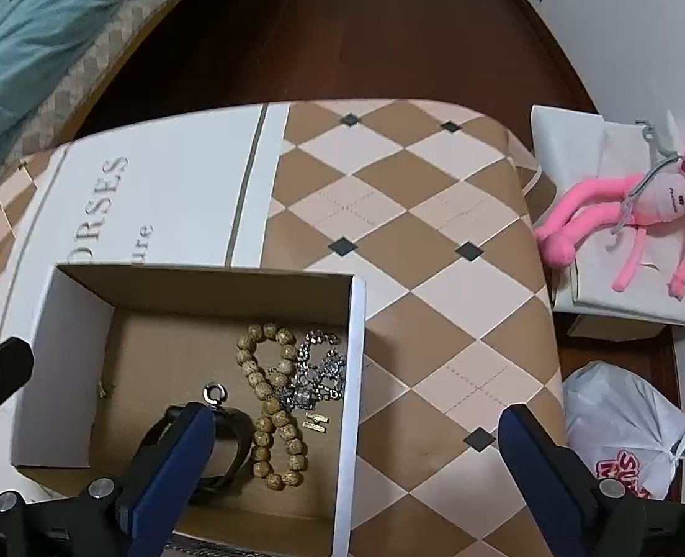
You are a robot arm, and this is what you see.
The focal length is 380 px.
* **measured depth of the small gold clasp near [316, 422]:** 203 millimetres
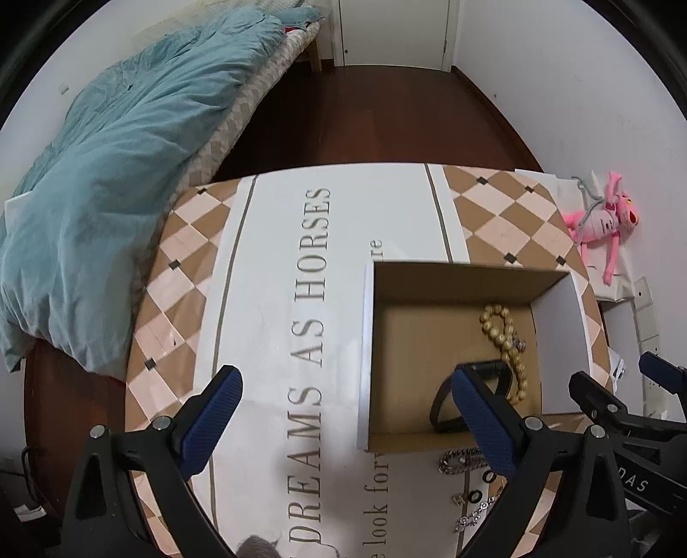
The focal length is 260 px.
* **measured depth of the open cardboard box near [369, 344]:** 151 millimetres
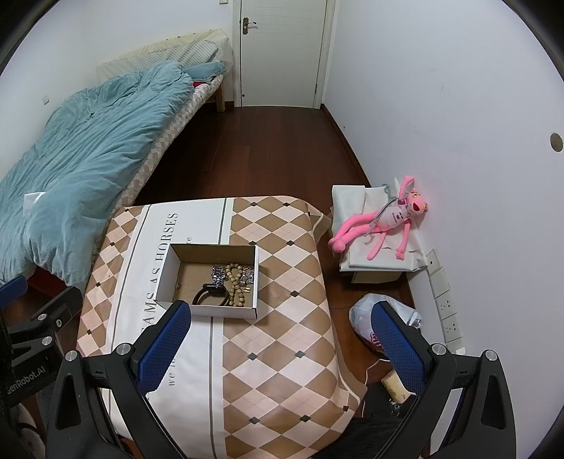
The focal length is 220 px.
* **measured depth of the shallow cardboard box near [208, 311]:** 349 millimetres
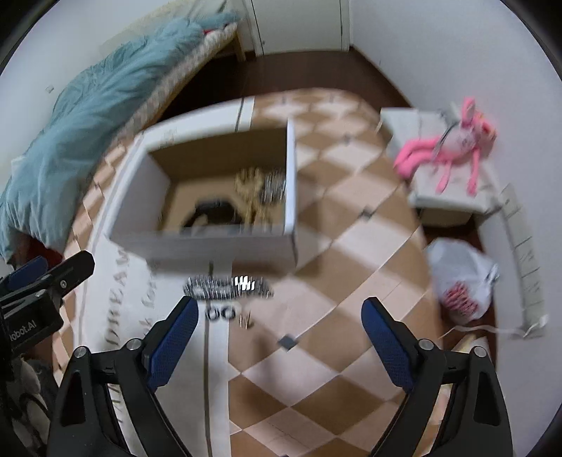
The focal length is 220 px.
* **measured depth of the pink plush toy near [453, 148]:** 472 millimetres
